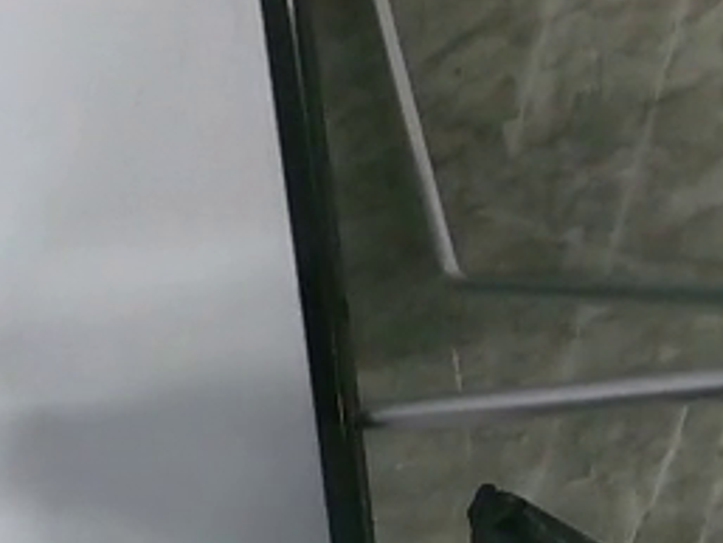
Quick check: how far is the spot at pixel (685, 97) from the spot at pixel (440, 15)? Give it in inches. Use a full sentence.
The spot at pixel (440, 15) lies at a distance from the spot at pixel (685, 97) of about 2.3 inches.
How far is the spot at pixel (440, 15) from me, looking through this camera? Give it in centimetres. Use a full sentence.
From the lens, the spot at pixel (440, 15) is about 26.3 centimetres away.
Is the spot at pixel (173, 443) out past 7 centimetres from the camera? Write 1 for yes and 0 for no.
1
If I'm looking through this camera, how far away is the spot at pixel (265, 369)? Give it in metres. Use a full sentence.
The spot at pixel (265, 369) lies at roughly 0.156 metres from the camera.
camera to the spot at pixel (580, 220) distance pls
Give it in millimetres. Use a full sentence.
The camera is separated from the spot at pixel (580, 220) by 272 millimetres.
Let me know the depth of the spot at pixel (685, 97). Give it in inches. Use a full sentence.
In this image, the depth of the spot at pixel (685, 97) is roughly 10.6 inches.
